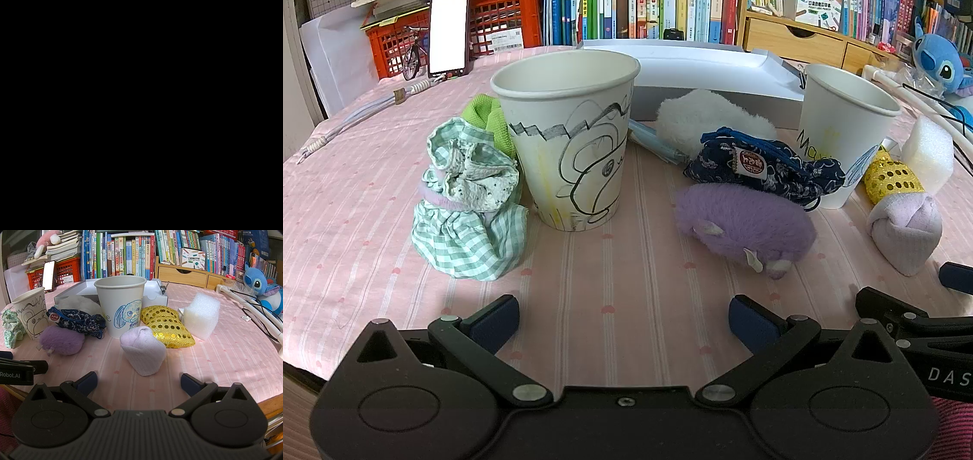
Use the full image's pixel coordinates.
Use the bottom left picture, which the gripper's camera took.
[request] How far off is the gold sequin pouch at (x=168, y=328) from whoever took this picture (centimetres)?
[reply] I'd say 18.7 centimetres.
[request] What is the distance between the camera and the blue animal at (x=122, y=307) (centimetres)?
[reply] It's about 17.2 centimetres away.
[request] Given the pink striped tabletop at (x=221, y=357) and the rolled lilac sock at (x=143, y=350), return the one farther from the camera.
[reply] The pink striped tabletop is deeper.
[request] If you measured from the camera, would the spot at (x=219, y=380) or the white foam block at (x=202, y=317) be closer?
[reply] Closer: the spot at (x=219, y=380)
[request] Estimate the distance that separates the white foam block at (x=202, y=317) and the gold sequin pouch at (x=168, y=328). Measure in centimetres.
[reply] roughly 5.7 centimetres
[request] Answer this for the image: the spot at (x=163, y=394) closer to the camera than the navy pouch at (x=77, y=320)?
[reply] Yes
